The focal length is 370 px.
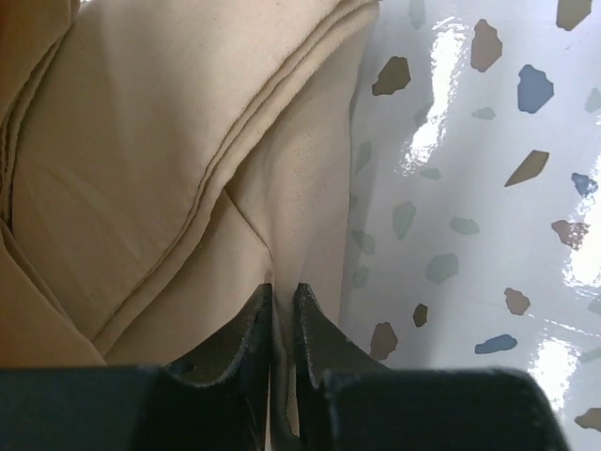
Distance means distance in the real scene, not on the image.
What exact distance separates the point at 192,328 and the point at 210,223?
54mm

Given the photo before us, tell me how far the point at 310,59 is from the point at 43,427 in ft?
0.395

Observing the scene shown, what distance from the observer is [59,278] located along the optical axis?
18.4 centimetres

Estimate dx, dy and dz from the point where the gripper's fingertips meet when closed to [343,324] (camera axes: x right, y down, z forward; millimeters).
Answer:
(26, 22, 28)

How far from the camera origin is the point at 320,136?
0.133 m

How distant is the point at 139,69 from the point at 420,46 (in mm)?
125

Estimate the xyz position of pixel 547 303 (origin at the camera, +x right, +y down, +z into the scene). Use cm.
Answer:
(9.3, 2.9, 14.0)

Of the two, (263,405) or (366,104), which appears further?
(366,104)

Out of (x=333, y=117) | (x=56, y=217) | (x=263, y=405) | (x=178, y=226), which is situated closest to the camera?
(x=263, y=405)

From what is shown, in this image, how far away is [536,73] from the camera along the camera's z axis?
140 millimetres

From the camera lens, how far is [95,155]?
0.174m

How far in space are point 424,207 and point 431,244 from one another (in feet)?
0.054

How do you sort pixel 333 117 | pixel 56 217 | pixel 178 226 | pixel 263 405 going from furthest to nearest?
pixel 56 217 → pixel 178 226 → pixel 333 117 → pixel 263 405

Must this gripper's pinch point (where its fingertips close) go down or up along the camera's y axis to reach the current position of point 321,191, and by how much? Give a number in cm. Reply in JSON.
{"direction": "up", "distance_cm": 3.8}

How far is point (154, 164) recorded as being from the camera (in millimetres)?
161

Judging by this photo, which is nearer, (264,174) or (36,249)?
(264,174)

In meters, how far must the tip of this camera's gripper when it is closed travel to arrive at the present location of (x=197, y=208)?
0.051

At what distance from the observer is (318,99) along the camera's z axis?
0.131m

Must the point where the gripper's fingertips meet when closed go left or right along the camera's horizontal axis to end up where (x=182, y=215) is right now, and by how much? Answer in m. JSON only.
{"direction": "left", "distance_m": 0.046}

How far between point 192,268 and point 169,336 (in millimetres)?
40

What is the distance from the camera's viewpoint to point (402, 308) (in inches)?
6.45

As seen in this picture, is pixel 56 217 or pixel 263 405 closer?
pixel 263 405

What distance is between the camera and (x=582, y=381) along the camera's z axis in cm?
13.5

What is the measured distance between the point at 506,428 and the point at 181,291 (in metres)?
0.167

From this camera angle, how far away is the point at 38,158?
18.1cm

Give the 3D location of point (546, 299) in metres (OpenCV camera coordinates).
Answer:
(0.093, 0.027, 0.140)

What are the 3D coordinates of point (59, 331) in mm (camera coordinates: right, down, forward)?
(-120, 50, 176)
